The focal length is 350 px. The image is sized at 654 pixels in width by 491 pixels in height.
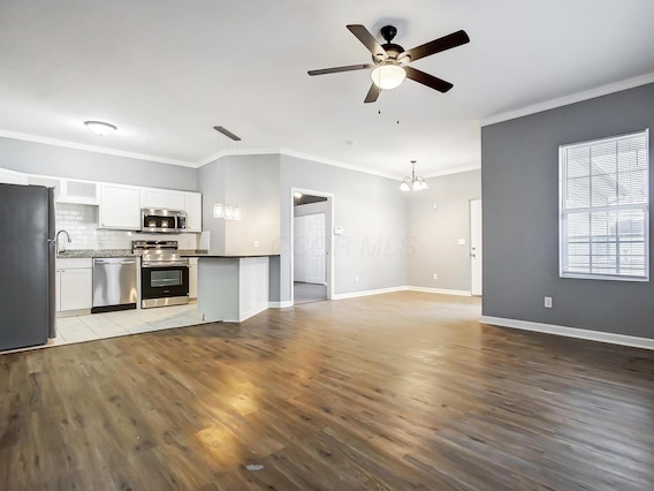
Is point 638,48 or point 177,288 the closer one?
point 638,48

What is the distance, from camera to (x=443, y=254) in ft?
25.8

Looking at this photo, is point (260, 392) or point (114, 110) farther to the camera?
point (114, 110)

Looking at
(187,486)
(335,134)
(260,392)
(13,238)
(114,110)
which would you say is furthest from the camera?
(335,134)

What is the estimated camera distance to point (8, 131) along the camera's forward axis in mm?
5463

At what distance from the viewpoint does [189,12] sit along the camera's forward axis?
8.70 ft

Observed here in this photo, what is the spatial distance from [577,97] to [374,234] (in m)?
4.62

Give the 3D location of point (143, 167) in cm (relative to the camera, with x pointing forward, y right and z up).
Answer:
(676, -348, 148)

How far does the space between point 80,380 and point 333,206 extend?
501 cm

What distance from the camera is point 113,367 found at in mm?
3202

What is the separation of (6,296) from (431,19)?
4790 mm

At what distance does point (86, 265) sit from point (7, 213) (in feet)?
6.75

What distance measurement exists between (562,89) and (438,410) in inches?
149

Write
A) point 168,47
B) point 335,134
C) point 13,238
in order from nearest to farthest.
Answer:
point 168,47, point 13,238, point 335,134

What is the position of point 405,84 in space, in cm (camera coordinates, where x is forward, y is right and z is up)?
(373, 87, 175)

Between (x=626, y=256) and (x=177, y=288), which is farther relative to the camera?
(x=177, y=288)

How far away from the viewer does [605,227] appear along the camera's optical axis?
148 inches

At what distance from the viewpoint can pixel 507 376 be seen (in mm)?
2795

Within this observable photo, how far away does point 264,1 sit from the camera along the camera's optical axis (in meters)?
2.52

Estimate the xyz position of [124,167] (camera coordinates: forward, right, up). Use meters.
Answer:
(6.56, -3.71, 1.43)

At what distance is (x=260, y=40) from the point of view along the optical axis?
2990 millimetres

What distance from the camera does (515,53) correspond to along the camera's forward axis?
3.10 metres

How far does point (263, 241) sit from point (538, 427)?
5.12 meters
